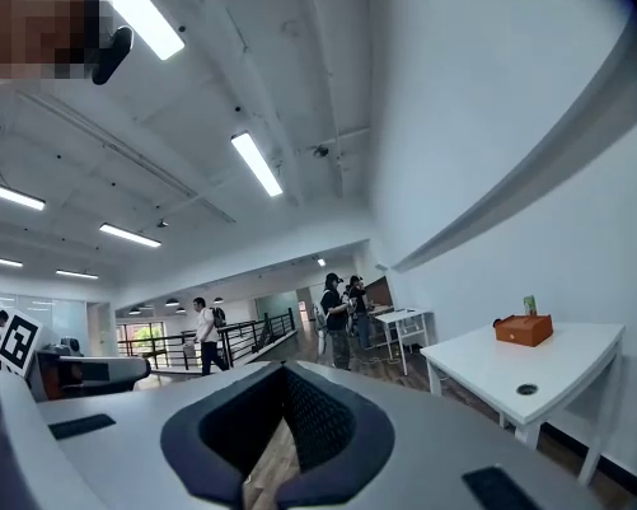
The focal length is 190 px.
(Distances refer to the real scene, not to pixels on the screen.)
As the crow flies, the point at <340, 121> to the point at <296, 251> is 2.37 meters.
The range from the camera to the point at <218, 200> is 3.29 meters.
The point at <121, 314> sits 3.97 meters from the camera.
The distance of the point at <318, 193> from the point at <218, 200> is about 1.99 meters.
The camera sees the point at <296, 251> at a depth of 3.78 meters.
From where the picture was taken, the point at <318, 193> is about 3.87 meters away.
